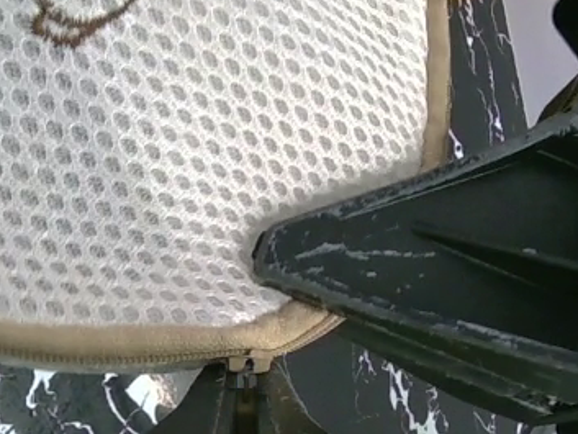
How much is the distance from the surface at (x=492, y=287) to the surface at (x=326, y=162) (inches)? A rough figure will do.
approximately 2 inches
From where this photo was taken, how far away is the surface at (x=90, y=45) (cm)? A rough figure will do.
approximately 12 centimeters
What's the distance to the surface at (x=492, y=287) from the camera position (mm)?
approximately 141 millimeters
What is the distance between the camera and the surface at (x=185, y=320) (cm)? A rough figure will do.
approximately 13 centimeters
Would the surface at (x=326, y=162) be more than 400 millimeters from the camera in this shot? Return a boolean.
false
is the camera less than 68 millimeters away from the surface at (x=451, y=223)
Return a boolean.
false
